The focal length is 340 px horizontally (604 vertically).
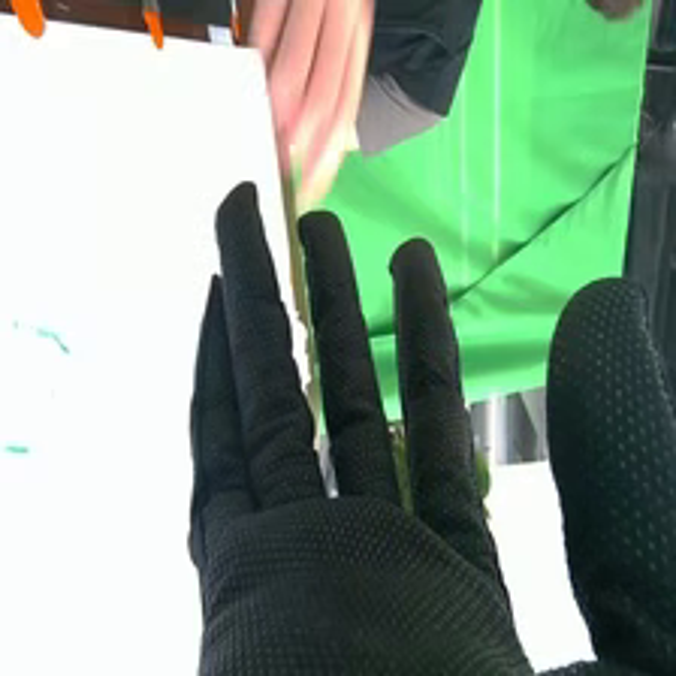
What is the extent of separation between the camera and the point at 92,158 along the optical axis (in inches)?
6.60

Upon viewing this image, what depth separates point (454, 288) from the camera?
1402mm

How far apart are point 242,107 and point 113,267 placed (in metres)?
0.182

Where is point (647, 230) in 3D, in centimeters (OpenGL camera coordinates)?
(193.9, 37.4, -214.2)

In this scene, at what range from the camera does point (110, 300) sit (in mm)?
176

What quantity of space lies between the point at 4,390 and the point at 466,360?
1468 millimetres

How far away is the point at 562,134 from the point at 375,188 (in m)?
0.691

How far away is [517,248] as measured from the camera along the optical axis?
133.6 centimetres

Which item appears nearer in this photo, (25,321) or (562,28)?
(25,321)

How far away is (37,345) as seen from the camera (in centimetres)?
14.2

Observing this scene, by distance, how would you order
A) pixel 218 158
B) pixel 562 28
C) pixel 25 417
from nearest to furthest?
pixel 25 417 < pixel 218 158 < pixel 562 28

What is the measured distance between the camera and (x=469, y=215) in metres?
1.344

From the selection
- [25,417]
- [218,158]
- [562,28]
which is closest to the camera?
[25,417]

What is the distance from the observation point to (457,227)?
136.1 cm

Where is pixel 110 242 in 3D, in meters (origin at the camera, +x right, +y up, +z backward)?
(-0.121, 0.027, -0.177)

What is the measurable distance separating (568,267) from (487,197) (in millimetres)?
355

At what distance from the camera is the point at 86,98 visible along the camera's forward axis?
6.52 inches

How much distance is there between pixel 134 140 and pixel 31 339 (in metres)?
0.085

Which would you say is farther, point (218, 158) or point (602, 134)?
point (602, 134)

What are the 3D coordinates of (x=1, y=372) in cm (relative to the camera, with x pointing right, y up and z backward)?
(-13.1, -0.8, -13.1)

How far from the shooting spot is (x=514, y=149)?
4.171 ft

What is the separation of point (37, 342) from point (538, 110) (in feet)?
4.786
